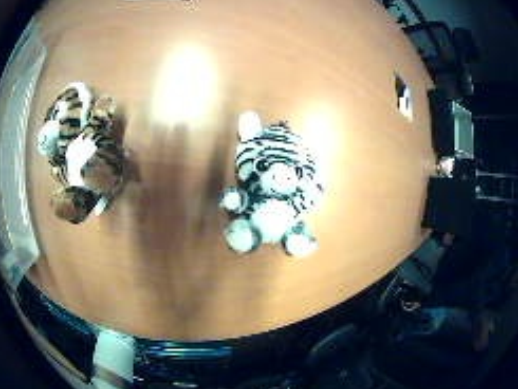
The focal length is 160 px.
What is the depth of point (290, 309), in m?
0.27
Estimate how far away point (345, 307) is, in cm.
153.7
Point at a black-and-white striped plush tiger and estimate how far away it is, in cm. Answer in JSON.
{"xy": [278, 189], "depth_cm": 14.5}
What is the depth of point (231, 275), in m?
0.22
